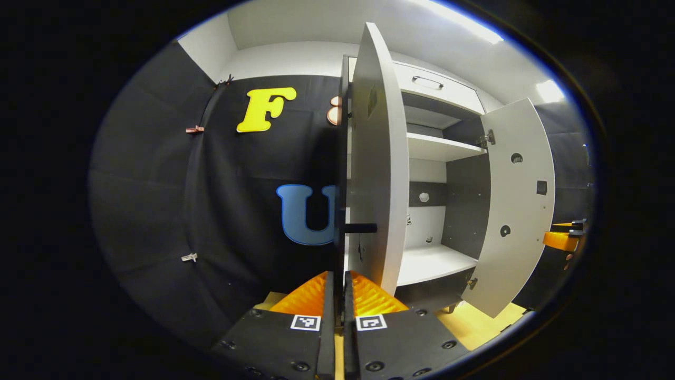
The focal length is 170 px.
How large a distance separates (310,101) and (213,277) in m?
0.87

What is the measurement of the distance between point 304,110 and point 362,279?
22.11 inches

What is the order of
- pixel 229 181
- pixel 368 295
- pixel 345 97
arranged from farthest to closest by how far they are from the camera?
pixel 229 181, pixel 345 97, pixel 368 295

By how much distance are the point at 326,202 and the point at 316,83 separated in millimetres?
491

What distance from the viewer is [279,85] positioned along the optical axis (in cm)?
48.1

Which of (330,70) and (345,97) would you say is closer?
(345,97)

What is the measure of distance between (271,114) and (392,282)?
0.59m

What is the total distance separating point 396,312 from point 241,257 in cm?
59.8

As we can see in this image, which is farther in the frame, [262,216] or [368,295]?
[262,216]

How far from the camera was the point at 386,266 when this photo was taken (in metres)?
0.11

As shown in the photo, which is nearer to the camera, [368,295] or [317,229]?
[368,295]

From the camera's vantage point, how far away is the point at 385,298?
8.5 cm

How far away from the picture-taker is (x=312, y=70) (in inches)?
19.48

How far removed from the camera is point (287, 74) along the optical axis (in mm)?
483

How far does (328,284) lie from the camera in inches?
4.22

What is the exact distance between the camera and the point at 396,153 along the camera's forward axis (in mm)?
111

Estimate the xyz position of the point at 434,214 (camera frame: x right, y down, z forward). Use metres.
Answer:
(0.292, 0.069, 0.437)

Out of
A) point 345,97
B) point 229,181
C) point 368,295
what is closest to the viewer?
point 368,295

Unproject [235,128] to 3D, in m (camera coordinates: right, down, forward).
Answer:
(-0.354, -0.261, 0.474)

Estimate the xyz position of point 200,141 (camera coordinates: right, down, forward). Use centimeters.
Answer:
(-51.2, -22.4, 45.4)

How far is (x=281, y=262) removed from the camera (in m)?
0.51

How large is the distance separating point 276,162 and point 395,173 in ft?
1.49

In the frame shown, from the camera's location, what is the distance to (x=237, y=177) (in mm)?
482
